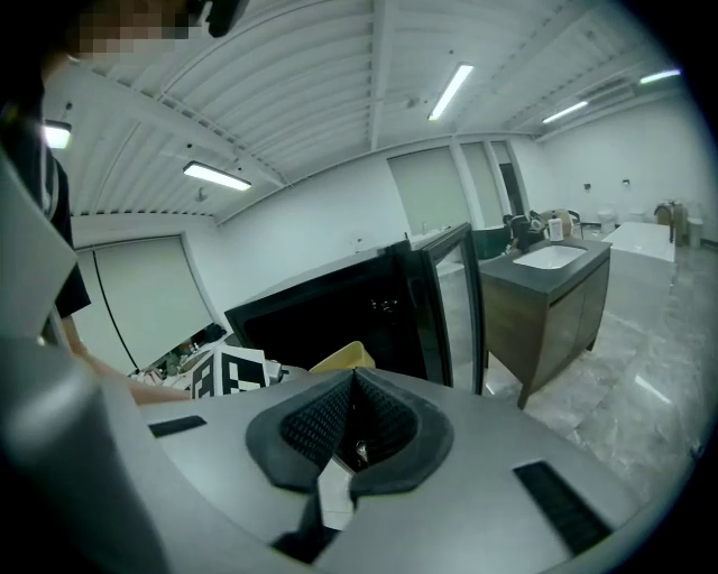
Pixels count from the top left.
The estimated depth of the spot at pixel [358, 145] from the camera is 2848 millimeters.
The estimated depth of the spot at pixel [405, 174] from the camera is 3173 millimeters.
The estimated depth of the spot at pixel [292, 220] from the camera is 3338 millimeters.
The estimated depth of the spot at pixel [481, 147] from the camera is 2926 millimeters.
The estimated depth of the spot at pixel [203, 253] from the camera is 2759 millimeters.
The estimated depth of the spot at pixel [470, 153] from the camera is 2983 millimeters.
